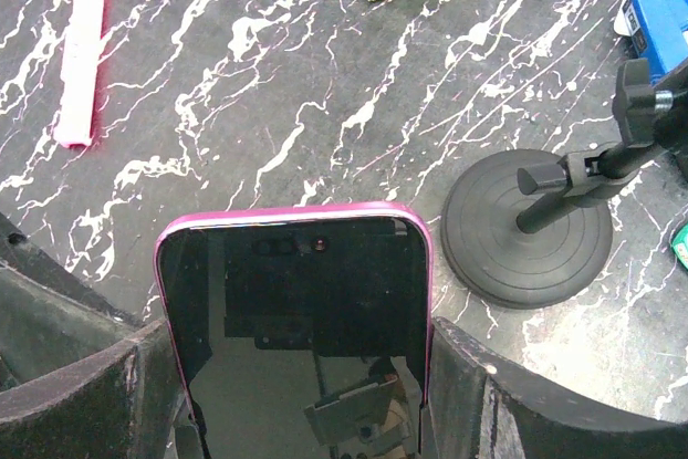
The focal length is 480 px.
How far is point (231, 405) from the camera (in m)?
0.14
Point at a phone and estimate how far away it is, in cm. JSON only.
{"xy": [294, 284], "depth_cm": 12.5}
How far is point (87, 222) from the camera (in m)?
0.39
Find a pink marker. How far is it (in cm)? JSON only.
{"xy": [82, 33], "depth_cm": 41.3}
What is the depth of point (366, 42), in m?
0.38
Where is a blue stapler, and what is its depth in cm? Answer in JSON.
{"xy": [668, 24], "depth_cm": 31.6}
